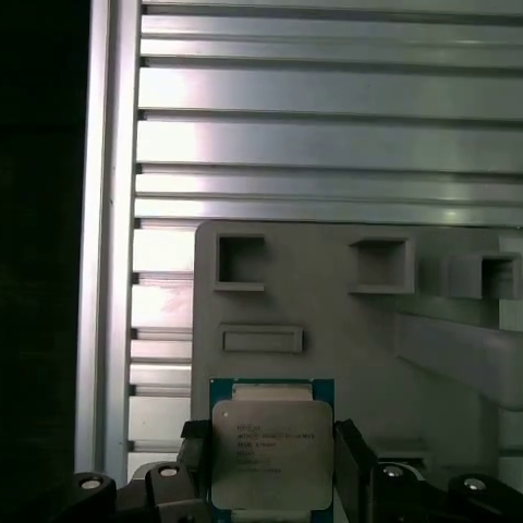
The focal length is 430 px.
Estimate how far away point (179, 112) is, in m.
0.317
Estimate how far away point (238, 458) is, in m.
0.149
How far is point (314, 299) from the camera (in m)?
0.305
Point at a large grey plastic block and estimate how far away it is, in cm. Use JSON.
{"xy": [521, 371], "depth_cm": 16.6}
